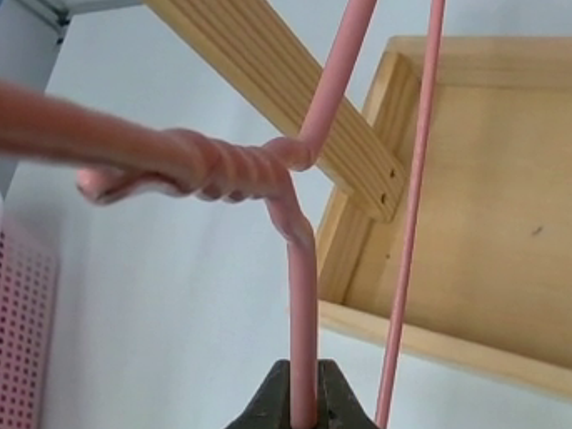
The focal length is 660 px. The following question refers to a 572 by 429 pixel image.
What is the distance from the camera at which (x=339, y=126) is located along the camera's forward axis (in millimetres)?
448

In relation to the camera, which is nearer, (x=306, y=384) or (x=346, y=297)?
(x=306, y=384)

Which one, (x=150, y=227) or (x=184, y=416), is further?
(x=150, y=227)

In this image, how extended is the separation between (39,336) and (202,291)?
0.652 feet

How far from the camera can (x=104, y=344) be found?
25.62 inches

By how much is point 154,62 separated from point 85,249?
229mm

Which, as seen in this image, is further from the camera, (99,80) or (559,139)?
(99,80)

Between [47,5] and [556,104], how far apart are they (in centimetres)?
73.1

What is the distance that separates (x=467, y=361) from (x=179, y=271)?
0.320 meters

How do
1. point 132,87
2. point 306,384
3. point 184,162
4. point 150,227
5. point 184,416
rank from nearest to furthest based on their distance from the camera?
point 184,162 → point 306,384 → point 184,416 → point 150,227 → point 132,87

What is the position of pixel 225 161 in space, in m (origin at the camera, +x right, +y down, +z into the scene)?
(-0.008, -0.007, 0.091)

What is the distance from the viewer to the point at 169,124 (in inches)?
28.47

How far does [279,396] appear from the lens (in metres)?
0.113

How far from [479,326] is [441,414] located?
6.8cm

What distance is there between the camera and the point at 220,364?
0.565 m

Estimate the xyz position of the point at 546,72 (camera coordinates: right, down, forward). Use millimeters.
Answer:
(187, -101, 470)

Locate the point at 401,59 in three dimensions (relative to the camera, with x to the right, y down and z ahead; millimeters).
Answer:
(91, -121, 524)

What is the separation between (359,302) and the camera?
0.509 meters

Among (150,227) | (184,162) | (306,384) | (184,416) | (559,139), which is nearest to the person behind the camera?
(184,162)

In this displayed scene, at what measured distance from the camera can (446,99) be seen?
21.14 inches

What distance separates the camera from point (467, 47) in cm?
49.0

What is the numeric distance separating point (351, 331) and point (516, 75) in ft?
0.743

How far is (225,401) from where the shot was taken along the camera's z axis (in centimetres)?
54.7
